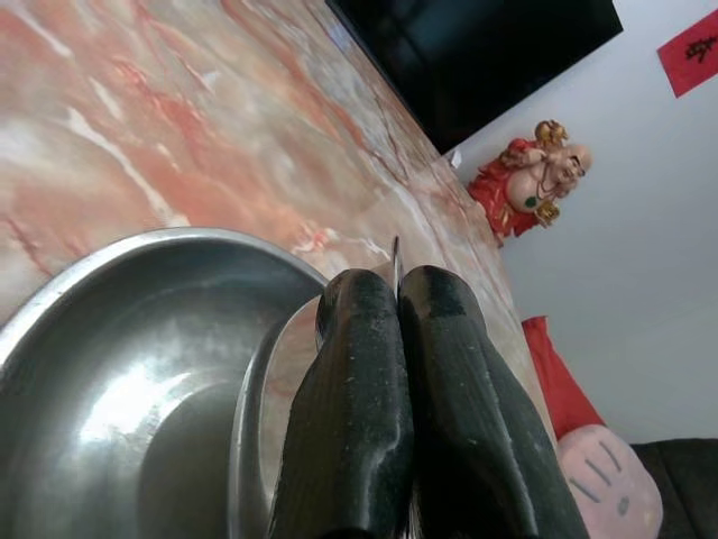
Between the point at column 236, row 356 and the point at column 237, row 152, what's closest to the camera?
The point at column 236, row 356

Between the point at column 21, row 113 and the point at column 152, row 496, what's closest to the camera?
The point at column 152, row 496

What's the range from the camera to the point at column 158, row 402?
15.3 centimeters

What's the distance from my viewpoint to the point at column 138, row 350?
15.1 centimeters

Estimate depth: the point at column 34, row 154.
17.2 centimeters

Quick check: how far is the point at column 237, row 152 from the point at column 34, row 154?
12.8 centimeters

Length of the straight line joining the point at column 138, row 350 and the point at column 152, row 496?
4.6 centimeters

